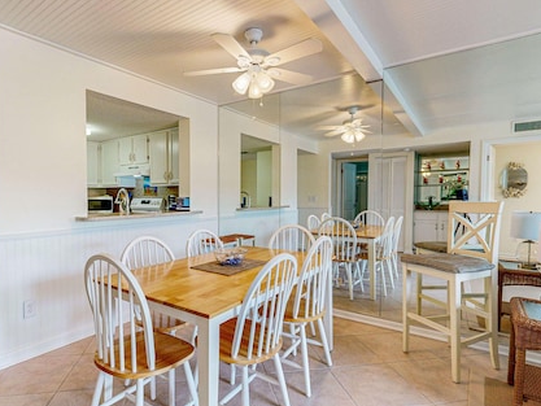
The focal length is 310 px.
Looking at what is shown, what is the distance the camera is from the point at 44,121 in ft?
7.13

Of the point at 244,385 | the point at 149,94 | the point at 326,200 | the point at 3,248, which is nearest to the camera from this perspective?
the point at 244,385

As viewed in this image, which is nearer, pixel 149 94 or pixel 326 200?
pixel 149 94

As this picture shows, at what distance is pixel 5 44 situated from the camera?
1.96m

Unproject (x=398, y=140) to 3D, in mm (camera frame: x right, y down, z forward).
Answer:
(1226, -611, 3189)

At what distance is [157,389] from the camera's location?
1859mm

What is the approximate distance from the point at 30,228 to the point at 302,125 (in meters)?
3.16

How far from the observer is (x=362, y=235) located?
3.29 meters

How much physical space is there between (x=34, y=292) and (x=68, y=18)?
1.96 meters

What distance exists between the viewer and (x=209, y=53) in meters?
2.48

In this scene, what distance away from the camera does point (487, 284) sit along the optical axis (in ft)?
7.83

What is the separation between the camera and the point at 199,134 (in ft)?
12.0

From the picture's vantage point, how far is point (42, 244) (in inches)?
85.8

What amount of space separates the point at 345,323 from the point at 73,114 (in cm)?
302

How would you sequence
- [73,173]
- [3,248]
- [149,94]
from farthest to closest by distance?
[149,94]
[73,173]
[3,248]

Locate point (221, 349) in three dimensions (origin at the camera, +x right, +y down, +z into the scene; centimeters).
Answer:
(-25, 72, 150)

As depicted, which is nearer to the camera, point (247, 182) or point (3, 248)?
point (3, 248)

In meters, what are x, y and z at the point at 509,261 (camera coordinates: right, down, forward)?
(1.81, 0.45, 2.62)

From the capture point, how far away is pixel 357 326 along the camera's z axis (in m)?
2.96

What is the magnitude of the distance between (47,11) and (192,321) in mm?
2102

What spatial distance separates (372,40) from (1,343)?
345 cm

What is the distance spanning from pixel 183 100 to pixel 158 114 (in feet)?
1.07

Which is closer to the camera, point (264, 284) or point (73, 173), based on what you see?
point (264, 284)
